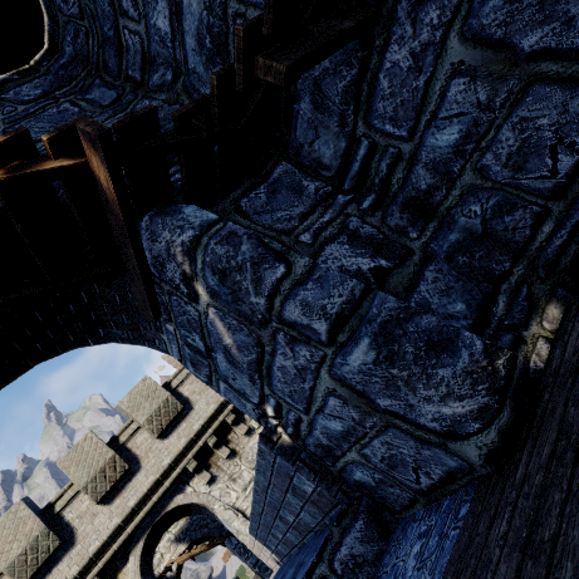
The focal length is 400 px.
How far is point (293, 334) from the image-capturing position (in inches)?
105

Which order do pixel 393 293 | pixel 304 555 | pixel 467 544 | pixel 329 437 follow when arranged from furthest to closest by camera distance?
pixel 304 555 → pixel 329 437 → pixel 393 293 → pixel 467 544

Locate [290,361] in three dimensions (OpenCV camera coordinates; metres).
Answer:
(0.00, 0.53, 2.93)

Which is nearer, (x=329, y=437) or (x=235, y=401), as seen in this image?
(x=329, y=437)

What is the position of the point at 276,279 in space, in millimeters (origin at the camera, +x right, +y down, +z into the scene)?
(-90, -60, 2574)

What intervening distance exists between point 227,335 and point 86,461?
451 inches

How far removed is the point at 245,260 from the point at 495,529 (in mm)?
1951

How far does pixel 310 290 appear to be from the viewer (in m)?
2.54

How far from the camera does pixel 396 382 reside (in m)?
2.37

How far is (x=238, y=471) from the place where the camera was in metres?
13.1

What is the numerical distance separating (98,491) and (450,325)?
1270 cm

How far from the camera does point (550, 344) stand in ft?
9.09

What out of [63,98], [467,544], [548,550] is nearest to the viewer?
[548,550]

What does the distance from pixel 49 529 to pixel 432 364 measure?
13009mm

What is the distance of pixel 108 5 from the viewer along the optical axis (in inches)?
154

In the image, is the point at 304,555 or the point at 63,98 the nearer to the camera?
the point at 63,98

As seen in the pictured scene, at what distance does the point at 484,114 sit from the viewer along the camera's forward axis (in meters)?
2.76

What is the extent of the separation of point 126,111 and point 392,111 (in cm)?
274

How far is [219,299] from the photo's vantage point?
9.71 feet

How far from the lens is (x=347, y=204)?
3429 mm

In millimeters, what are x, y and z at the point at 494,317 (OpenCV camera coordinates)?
(1378, 194, 2871)

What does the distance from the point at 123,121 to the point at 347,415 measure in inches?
98.3

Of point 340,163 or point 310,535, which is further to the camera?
point 310,535
